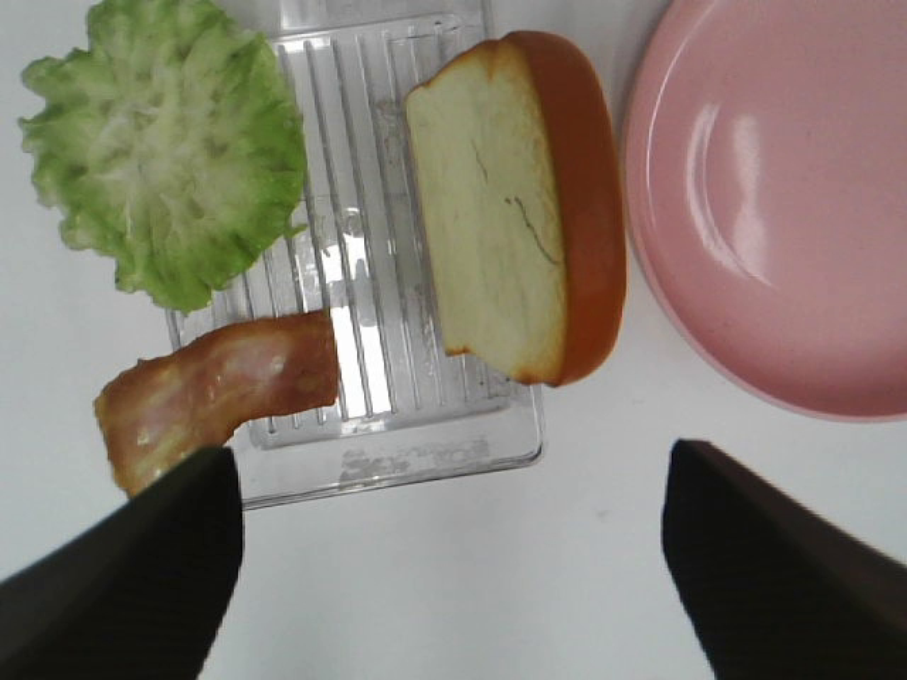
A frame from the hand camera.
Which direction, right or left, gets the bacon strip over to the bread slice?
Right
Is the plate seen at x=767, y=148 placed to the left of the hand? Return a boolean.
False
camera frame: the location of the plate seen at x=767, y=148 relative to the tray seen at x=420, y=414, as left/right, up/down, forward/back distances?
Right by 15 cm / up by 12 cm / back by 2 cm
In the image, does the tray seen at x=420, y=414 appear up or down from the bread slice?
Down
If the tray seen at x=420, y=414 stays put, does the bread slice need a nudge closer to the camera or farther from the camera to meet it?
Farther
